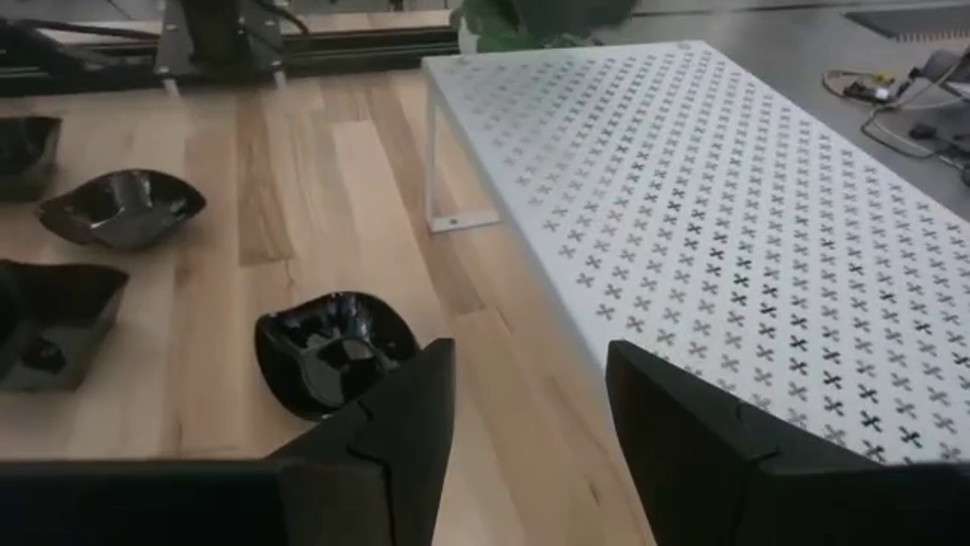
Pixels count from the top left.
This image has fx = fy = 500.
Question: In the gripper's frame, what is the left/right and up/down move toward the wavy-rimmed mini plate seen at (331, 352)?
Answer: 10.4 centimeters left, 9.3 centimeters down

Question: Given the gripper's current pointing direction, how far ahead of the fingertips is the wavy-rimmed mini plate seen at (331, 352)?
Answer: 16.7 centimeters

